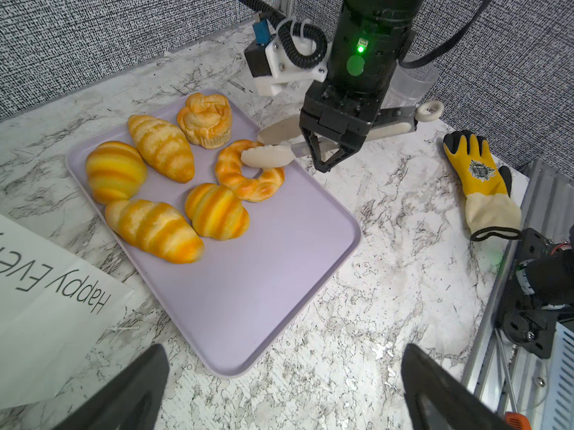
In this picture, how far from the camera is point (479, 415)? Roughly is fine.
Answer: Looking through the camera, point (479, 415) is about 6 cm away.
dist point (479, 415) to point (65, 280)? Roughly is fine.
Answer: The distance of point (479, 415) from point (65, 280) is about 26 cm.
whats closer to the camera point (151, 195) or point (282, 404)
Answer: Of the two, point (151, 195) and point (282, 404), the one nearest the camera is point (282, 404).
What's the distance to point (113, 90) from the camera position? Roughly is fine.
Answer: From the lens, point (113, 90) is about 42 cm away.
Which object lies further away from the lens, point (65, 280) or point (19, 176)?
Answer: Of point (65, 280) and point (19, 176), the more remote from the camera is point (19, 176).
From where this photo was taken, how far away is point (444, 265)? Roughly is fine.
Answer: The depth at point (444, 265) is 37 cm.
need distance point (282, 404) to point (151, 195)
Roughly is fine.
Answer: Point (282, 404) and point (151, 195) sit about 30 cm from each other.
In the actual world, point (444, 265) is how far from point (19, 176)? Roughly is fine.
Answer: The actual distance between point (444, 265) and point (19, 176) is close to 62 cm.
